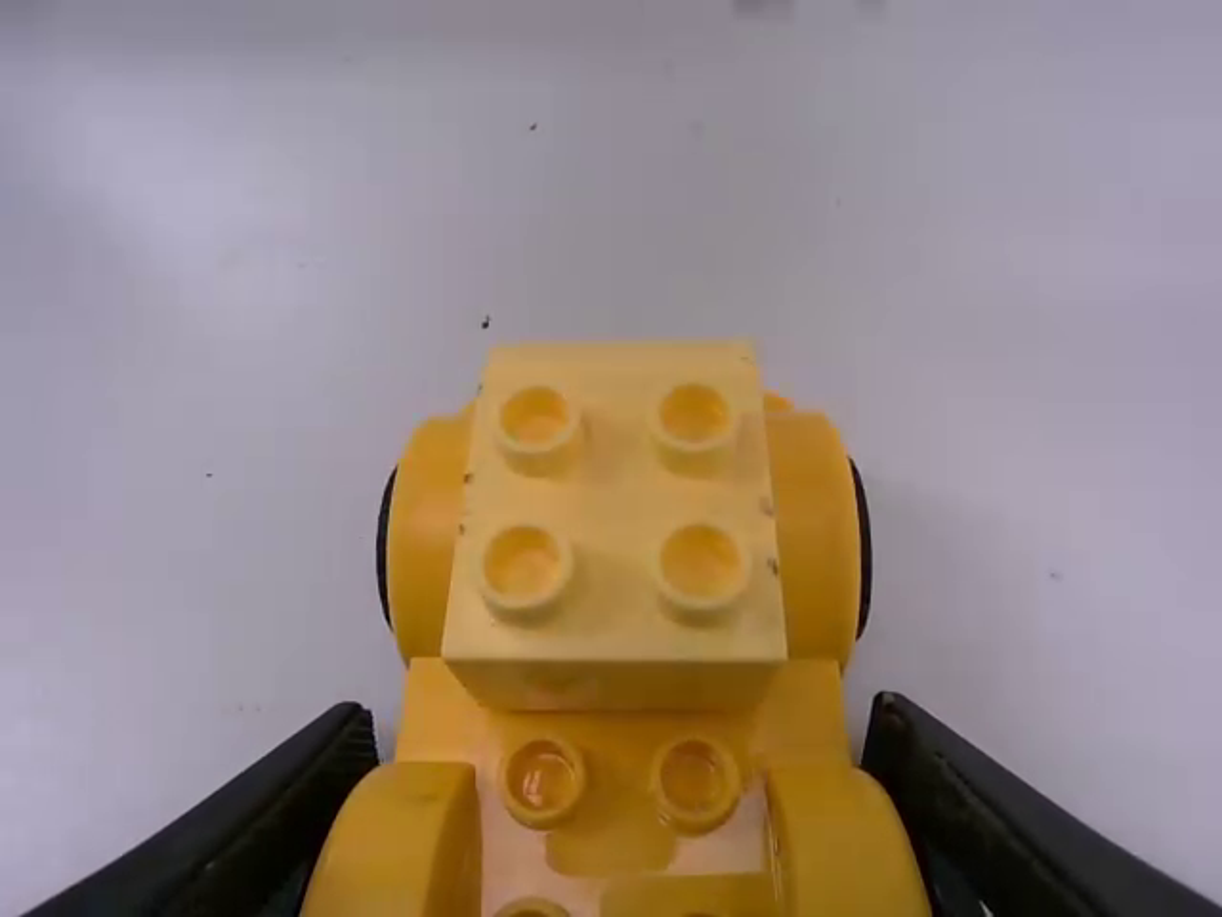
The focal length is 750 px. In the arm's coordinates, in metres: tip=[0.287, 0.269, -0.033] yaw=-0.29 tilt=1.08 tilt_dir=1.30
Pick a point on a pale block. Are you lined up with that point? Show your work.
Pale block: at (611, 497)
Where the gripper would land, going straight down: (618, 741)
Error right in the picture ≈ 0.001 m
Error up in the picture ≈ 0.015 m
Picture right, in the arm's axes = (cos(yaw), sin(yaw)) = (cos(-0.29), sin(-0.29)) = (0.958, -0.286)
Picture up, in the arm's axes = (-sin(yaw), cos(yaw)) = (0.286, 0.958)
Move = error right * picture right + error up * picture up = 0.001 * (0.958, -0.286) + 0.015 * (0.286, 0.958) = (0.005, 0.014) m
Goal = tip + move = (0.287, 0.269) + (0.005, 0.014) = (0.292, 0.283) m
Length of the move = sqrt(0.005^2 + 0.014^2) = 0.015 m
Lined up (within 0.02 m)? 0.015 < 0.02, so yes
